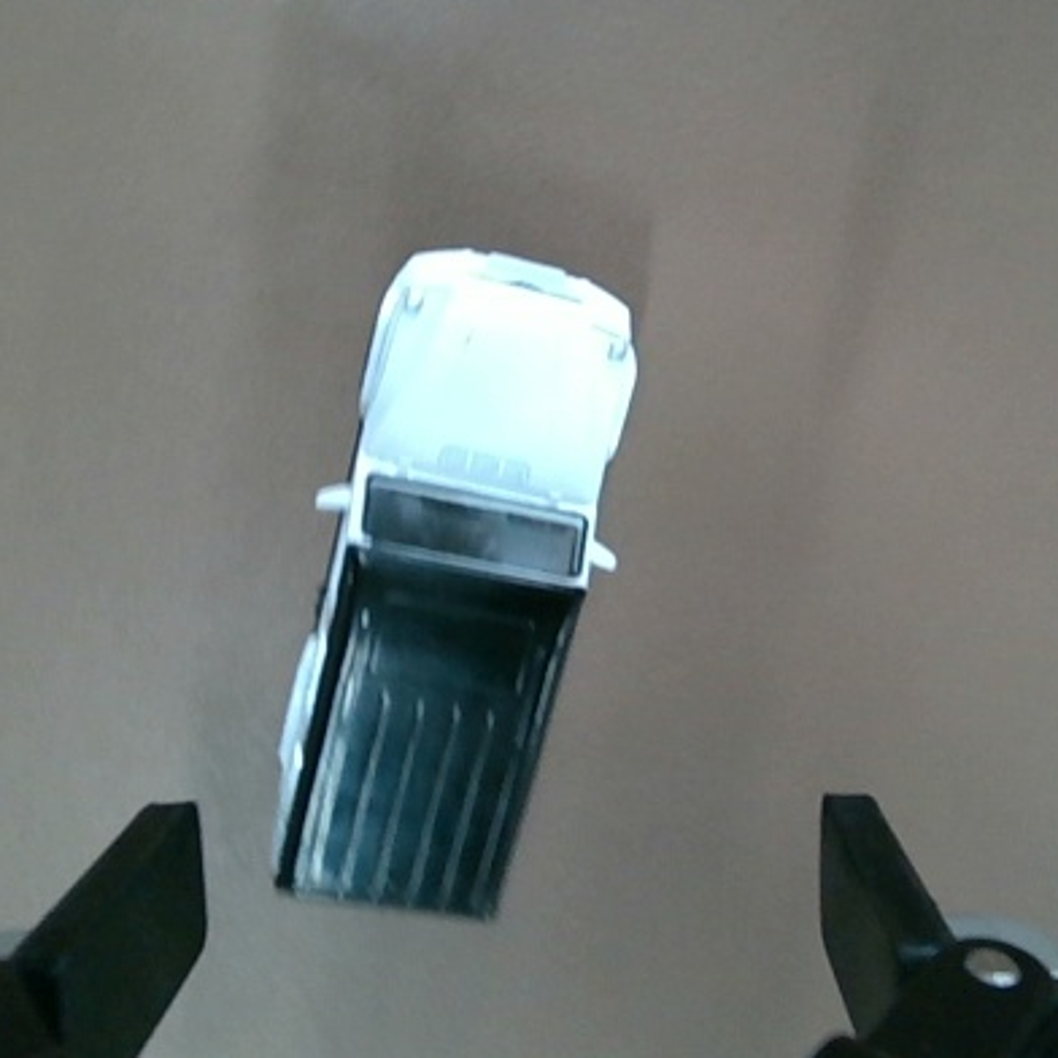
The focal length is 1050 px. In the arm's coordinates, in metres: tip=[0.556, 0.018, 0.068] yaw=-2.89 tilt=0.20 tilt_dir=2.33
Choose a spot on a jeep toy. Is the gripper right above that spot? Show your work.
Jeep toy: at (468, 603)
Spot straight below the gripper: (510, 713)
Error right in the picture: about -0.007 m
Error up in the picture: about 0.022 m
Picture right, in the arm's axes = (cos(yaw), sin(yaw)) = (cos(-2.89), sin(-2.89)) = (-0.969, -0.249)
Picture up, in the arm's axes = (-sin(yaw), cos(yaw)) = (0.249, -0.969)
Move = error right * picture right + error up * picture up = -0.007 * (-0.969, -0.249) + 0.022 * (0.249, -0.969) = (0.012, -0.020) m
Target = tip + move = (0.556, 0.018) + (0.012, -0.020) = (0.568, -0.002) m
Length of the move = sqrt(0.012^2 + (-0.020)^2) = 0.023 m
Lined up (within 0.02 m)? 0.023 >= 0.02, so no
